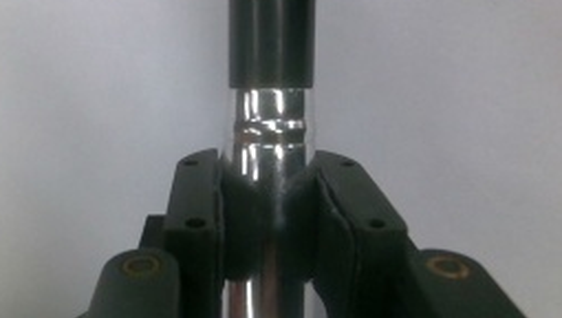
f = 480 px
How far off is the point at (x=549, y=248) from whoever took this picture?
I'd estimate 14.5 centimeters.
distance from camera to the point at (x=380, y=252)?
About 7.2 centimeters from the camera.
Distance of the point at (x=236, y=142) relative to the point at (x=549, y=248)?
~10.9 centimeters
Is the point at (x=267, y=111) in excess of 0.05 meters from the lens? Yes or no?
yes
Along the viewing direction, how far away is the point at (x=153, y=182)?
14.0 centimeters.
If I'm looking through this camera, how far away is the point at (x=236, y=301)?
About 8.4 centimeters.
